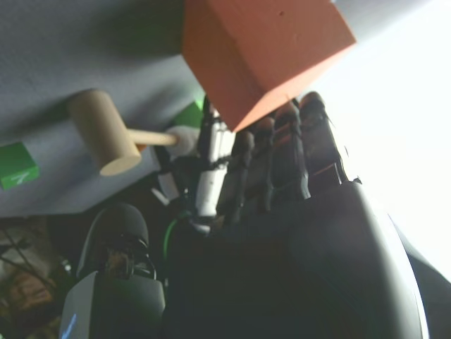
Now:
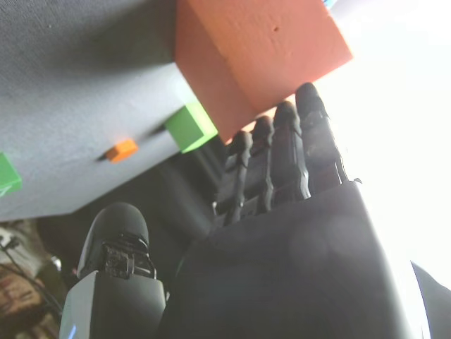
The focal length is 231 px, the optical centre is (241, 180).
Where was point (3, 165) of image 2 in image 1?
[21, 153]
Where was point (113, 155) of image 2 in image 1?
hidden
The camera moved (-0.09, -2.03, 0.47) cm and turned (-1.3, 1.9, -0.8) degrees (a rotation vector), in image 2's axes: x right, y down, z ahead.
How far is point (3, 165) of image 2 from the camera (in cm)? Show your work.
In image 1: (21, 153)
Lens distortion: too large to triangulate
Estimated depth ≈ 20.4 cm
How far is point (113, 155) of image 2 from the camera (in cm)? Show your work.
In image 1: hidden, so can't triangulate
Estimated depth ≈ 38.8 cm
